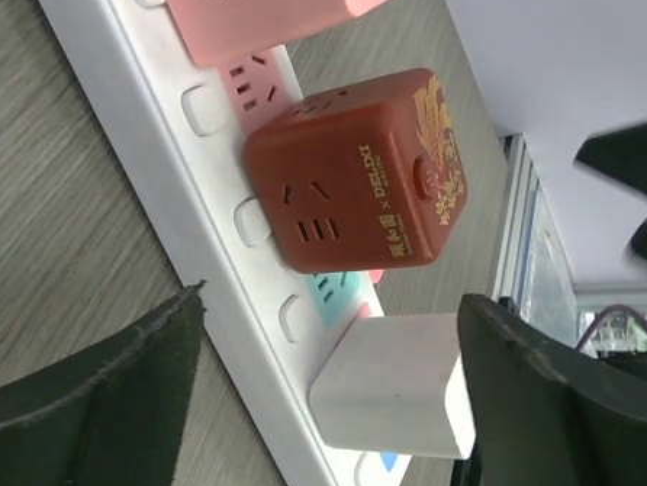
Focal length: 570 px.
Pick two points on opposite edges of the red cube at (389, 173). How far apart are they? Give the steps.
Physical size ≈ 7.5 cm
Edges: (261, 206), (459, 156)
Size in the image = √((459 − 261)² + (206 − 156)²) = 204 px
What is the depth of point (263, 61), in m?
0.216
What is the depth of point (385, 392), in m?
0.202
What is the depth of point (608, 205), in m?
0.680
